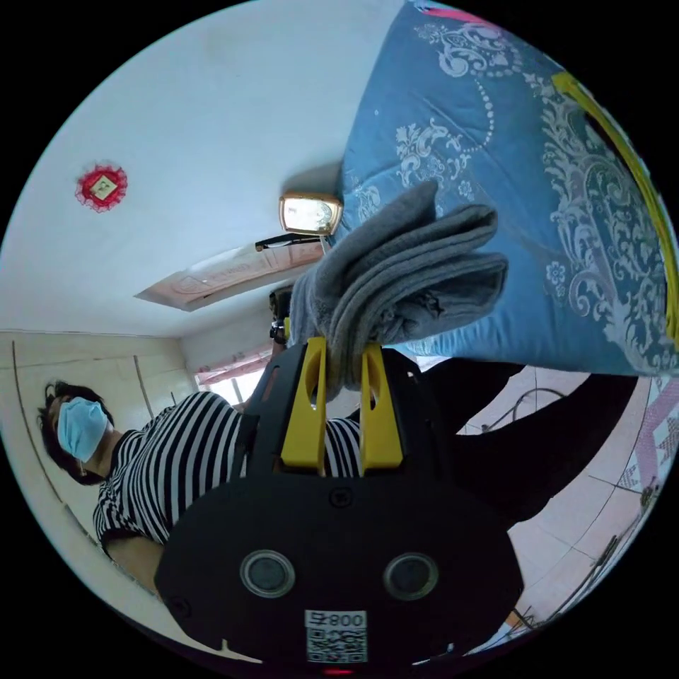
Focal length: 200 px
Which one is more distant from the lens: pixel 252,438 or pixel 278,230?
pixel 278,230
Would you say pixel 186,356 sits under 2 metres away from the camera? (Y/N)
N.
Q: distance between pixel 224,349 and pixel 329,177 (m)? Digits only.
3.21
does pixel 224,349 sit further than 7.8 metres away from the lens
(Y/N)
N.
